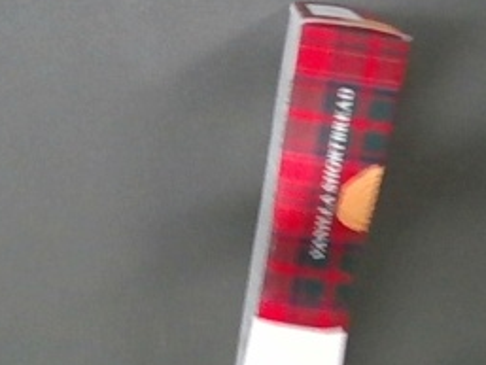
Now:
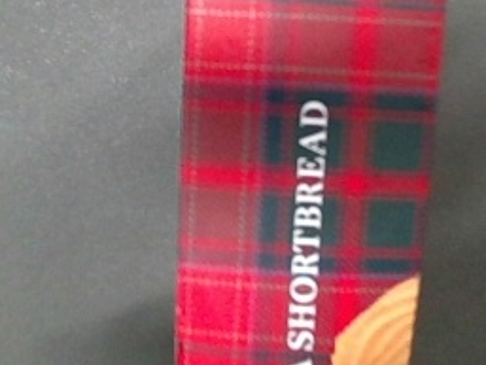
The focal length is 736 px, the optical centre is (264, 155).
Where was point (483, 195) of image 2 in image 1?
[426, 131]
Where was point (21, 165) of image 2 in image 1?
[163, 86]
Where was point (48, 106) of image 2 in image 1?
[182, 54]
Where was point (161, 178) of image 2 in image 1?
[243, 102]
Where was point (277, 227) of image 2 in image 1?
[325, 138]
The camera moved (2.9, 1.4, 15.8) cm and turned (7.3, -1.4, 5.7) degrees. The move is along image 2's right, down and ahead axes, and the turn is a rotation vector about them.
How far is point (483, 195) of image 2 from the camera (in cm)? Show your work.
In image 1: (426, 131)
Lens distortion: small
Corrected for the turn = (426, 131) rotated by (-7.3, 1.4, -5.7) degrees = (447, 208)
Disparity in x = 447 - 483 = -36 px
Pixels from centre = 447 - 264 = 183 px
Depth = (focal length · move right - pixels from centre · move ahead) / disparity = (736 · 2.9 - 183 · 15.8) / (-36) = (2134.4 - 2891.4) / (-36) = -757 / (-36) = 21.0 cm
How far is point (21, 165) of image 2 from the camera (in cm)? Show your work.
In image 1: (163, 86)
Lens distortion: small
Corrected for the turn = (163, 86) rotated by (-7.3, 1.4, -5.7) degrees = (180, 189)
Disparity in x = 180 - 21 = 159 px
Pixels from centre = 180 - 264 = -84 px
Depth = (focal length · move right - pixels from centre · move ahead) / disparity = (736 · 2.9 - (-84) · 15.8) / 159 = (2134.4 - (-1327.2)) / 159 = 3461.6 / 159 = 21.8 cm
